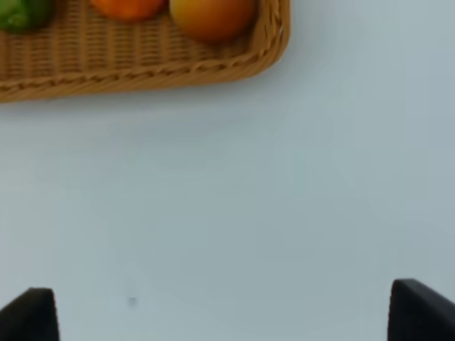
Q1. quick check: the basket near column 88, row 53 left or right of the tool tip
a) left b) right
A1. a)

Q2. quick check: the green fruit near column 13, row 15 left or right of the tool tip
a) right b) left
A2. b)

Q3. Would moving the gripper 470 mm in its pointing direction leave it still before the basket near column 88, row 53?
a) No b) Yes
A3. a)

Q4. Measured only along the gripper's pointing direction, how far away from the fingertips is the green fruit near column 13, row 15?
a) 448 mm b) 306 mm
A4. b)

